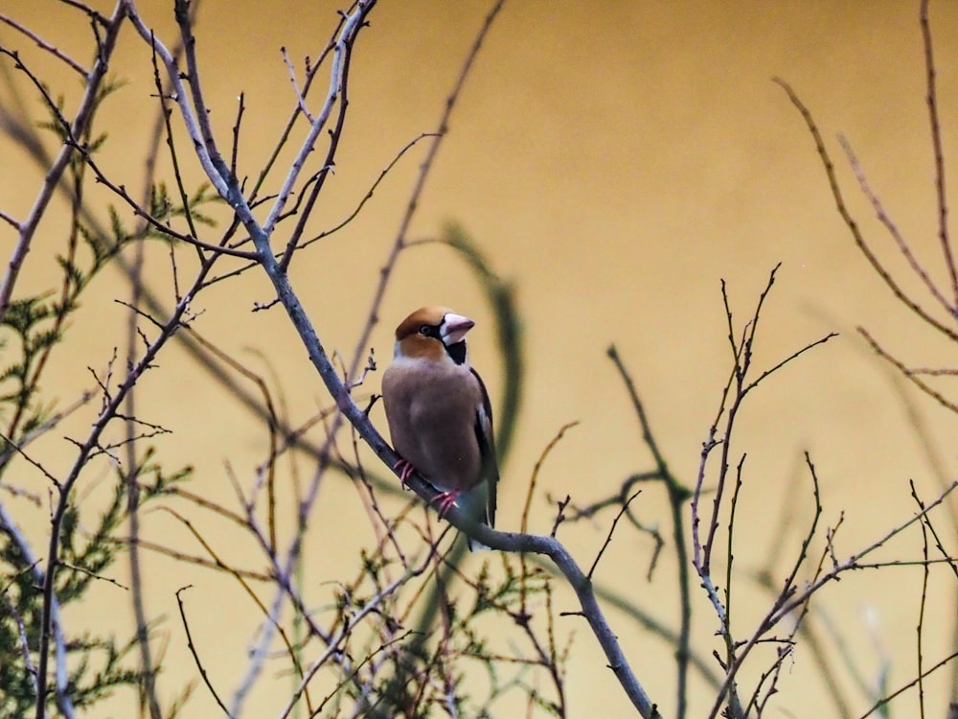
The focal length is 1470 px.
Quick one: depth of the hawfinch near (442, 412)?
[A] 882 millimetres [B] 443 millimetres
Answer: [A] 882 millimetres
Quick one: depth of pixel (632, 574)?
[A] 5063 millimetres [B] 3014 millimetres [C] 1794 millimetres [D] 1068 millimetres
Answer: [D] 1068 millimetres
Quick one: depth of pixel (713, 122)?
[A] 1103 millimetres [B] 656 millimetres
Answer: [A] 1103 millimetres
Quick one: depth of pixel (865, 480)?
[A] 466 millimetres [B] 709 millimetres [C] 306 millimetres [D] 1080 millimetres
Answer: [D] 1080 millimetres
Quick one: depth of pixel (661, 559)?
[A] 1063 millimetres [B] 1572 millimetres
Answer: [A] 1063 millimetres
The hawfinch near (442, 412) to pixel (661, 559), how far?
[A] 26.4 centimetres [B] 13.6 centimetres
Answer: [A] 26.4 centimetres
